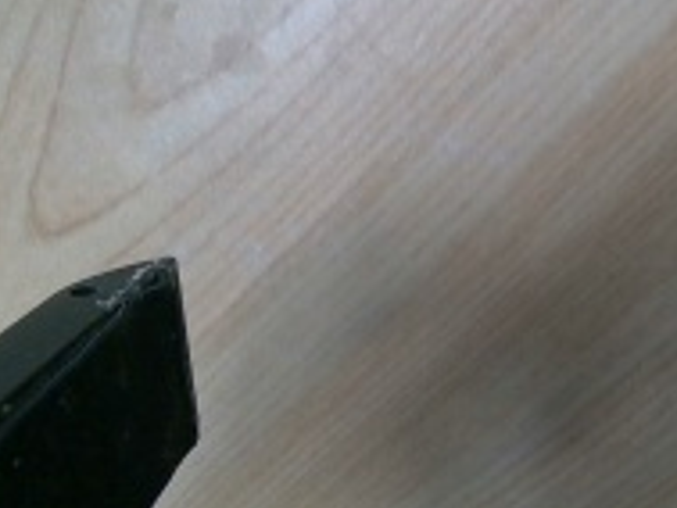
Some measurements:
the spot at (x=51, y=177) depth estimate = 5.1 inches.
est. distance the spot at (x=51, y=177) to the spot at (x=564, y=323) = 3.2 inches.
the spot at (x=524, y=241) z distance from camera = 4.3 inches.
the spot at (x=660, y=119) z-depth = 3.8 inches.
the spot at (x=564, y=323) depth = 4.4 inches.
the spot at (x=668, y=220) camera distance = 4.0 inches.
